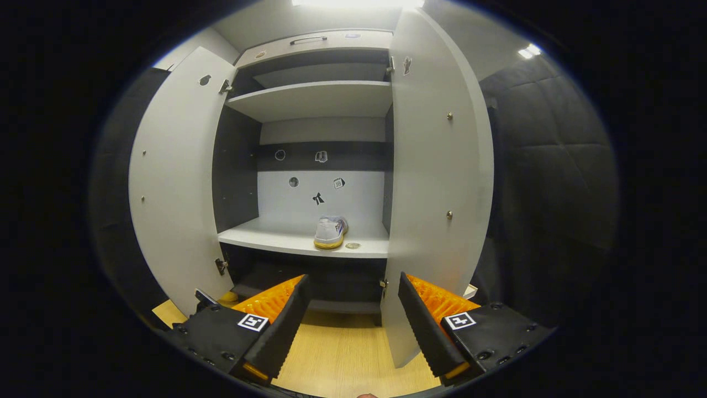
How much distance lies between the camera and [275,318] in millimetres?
72

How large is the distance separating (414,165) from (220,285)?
1.921 ft

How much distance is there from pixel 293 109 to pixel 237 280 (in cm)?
66.4

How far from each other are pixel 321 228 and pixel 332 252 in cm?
6.8

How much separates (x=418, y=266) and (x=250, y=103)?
2.028 feet

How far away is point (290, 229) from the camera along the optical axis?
1.753 ft

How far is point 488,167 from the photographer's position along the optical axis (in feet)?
0.322

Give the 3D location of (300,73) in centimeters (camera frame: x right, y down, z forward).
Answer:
(-19.2, -51.4, 43.3)

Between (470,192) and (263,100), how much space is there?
55.7 centimetres

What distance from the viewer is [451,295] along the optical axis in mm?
93

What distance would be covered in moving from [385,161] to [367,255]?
0.357m

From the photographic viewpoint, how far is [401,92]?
10.53 inches

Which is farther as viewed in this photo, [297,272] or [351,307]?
[297,272]

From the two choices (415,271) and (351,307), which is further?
(351,307)

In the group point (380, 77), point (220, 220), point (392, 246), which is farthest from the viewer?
point (380, 77)

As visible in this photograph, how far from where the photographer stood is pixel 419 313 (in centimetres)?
8.5

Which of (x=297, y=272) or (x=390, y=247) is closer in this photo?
(x=390, y=247)

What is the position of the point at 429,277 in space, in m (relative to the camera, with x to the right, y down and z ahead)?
(0.083, 0.095, 0.168)

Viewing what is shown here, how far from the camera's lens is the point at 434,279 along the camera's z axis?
157mm

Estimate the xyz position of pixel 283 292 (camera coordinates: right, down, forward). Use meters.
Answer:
(-0.052, 0.075, 0.106)

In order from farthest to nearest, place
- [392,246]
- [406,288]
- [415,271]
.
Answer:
[392,246] → [415,271] → [406,288]

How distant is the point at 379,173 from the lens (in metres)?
0.619

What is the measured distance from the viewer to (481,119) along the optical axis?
92mm
